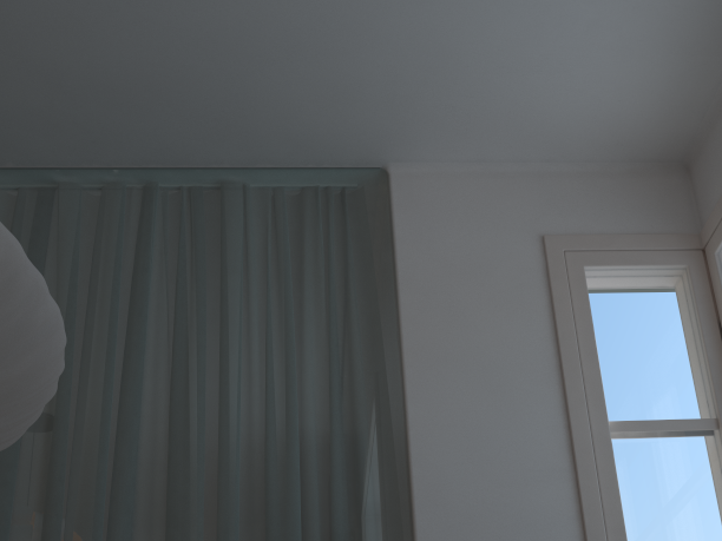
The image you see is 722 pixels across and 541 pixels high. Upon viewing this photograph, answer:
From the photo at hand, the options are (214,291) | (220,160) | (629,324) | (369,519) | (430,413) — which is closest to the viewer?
(369,519)

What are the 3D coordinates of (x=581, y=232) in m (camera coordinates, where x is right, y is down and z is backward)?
(0.67, -0.11, -3.18)

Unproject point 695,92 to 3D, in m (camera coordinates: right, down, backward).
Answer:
(0.96, -0.51, -3.05)

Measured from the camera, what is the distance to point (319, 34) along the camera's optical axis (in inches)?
111

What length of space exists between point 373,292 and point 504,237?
44 centimetres

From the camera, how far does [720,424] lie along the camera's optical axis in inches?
112

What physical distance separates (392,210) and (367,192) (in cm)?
10

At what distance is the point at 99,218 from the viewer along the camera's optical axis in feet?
10.3

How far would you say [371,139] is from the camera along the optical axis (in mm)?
3170

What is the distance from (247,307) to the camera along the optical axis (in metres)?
3.00

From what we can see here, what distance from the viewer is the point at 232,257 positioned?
3.08 metres

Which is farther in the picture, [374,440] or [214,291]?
[214,291]

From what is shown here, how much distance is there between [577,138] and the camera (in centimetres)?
320

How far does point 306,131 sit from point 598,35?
2.84 ft

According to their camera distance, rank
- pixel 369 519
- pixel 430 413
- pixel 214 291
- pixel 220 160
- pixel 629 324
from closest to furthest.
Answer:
pixel 369 519 → pixel 430 413 → pixel 214 291 → pixel 220 160 → pixel 629 324

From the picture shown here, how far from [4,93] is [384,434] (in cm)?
137

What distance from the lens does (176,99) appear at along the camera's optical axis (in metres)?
3.00

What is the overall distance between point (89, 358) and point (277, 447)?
58 cm

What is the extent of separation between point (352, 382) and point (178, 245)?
2.18 ft

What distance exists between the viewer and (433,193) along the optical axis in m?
3.24

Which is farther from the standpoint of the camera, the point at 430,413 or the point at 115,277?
the point at 115,277

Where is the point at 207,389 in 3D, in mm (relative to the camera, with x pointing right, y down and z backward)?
(-419, 324, -2851)

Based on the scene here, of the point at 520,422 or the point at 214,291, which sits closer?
the point at 520,422
